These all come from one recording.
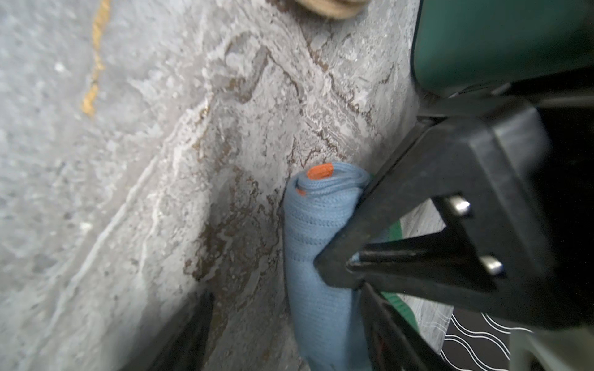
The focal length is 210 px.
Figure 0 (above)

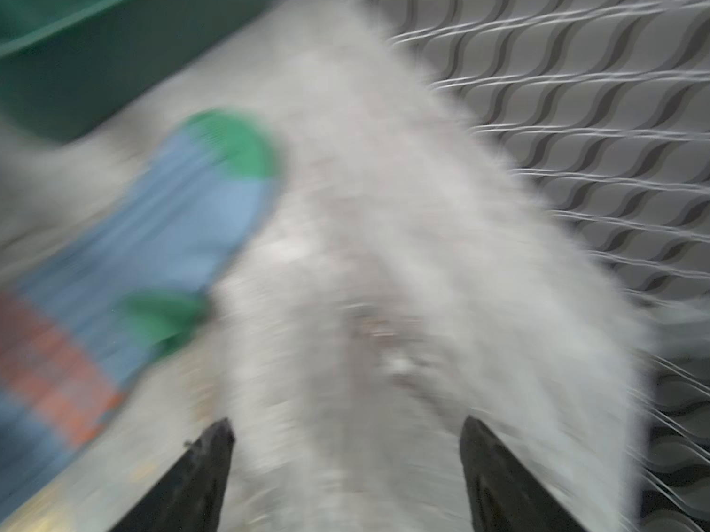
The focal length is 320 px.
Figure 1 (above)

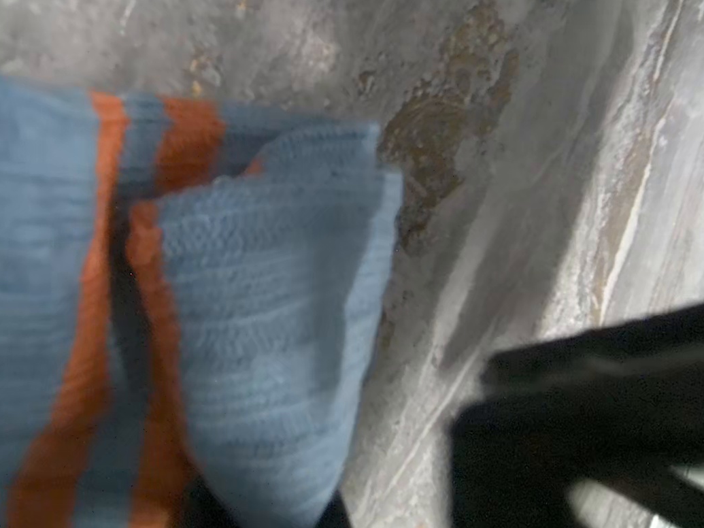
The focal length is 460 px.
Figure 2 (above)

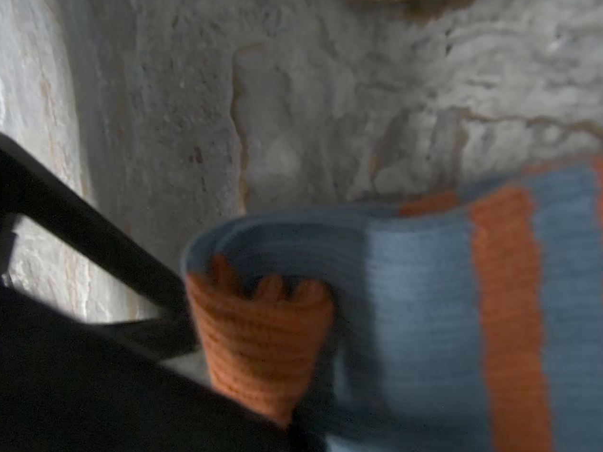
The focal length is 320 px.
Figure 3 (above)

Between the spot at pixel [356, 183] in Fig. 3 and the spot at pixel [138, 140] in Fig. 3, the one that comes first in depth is the spot at pixel [356, 183] in Fig. 3.
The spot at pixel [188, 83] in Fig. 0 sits 3.0in from the camera.
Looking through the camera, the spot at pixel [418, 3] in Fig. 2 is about 3.7in away.
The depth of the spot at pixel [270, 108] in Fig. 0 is 3.8in.
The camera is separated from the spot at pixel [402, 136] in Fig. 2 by 4.0in.
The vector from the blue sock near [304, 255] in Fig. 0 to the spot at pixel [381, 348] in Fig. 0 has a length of 1.7in.
